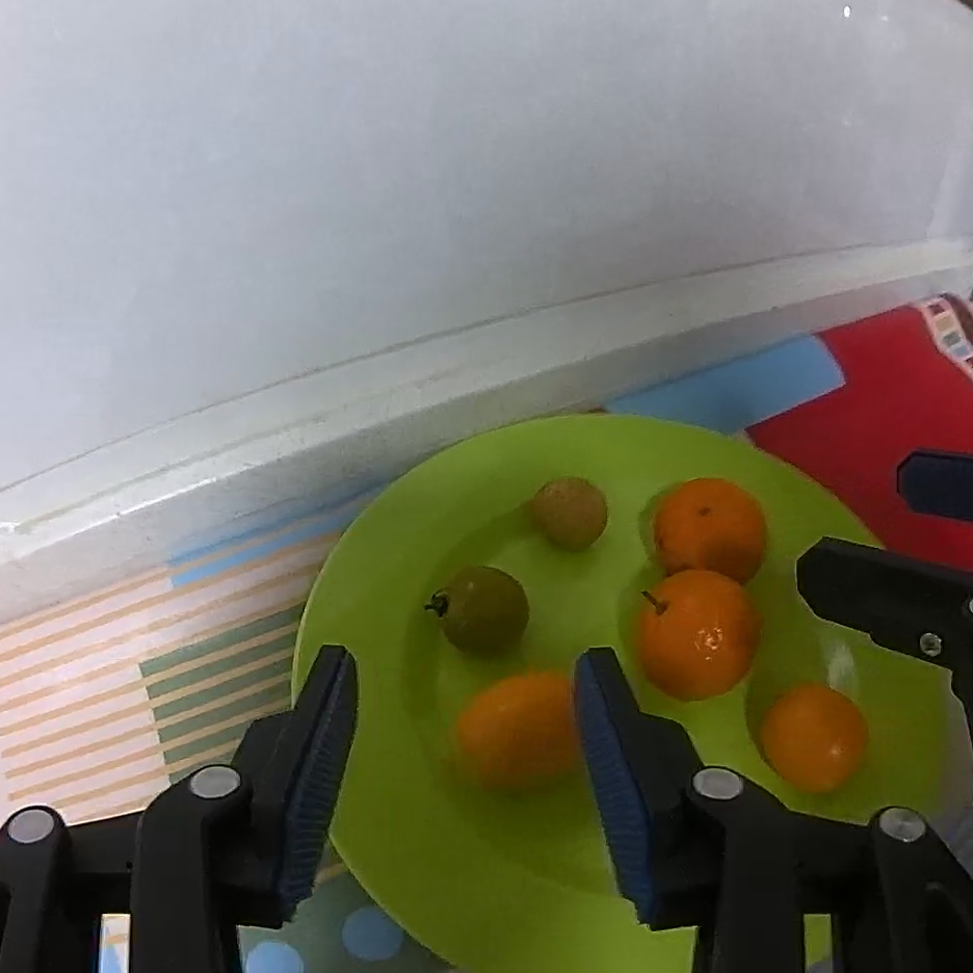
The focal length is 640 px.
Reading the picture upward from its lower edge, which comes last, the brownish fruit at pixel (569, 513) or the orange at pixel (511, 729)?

The brownish fruit

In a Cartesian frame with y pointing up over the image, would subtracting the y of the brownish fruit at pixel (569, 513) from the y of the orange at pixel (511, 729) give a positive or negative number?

Negative

